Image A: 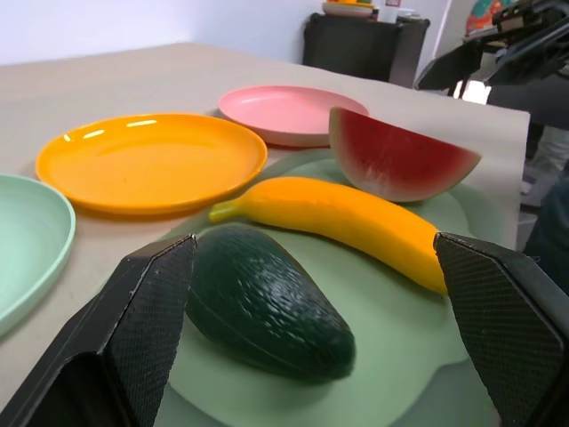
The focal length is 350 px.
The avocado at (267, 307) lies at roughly 0.15 m from the camera.
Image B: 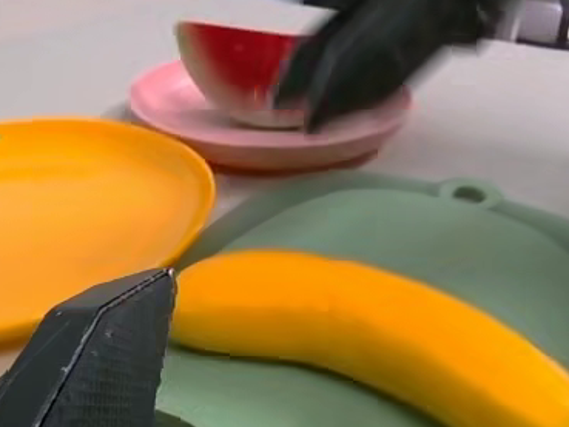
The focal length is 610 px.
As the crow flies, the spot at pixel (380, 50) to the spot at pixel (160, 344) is 0.16 m.
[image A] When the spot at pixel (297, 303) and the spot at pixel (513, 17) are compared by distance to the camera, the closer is the spot at pixel (297, 303).
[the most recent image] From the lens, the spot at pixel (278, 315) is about 0.22 m away.
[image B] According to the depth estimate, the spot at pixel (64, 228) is 0.31 m from the camera.
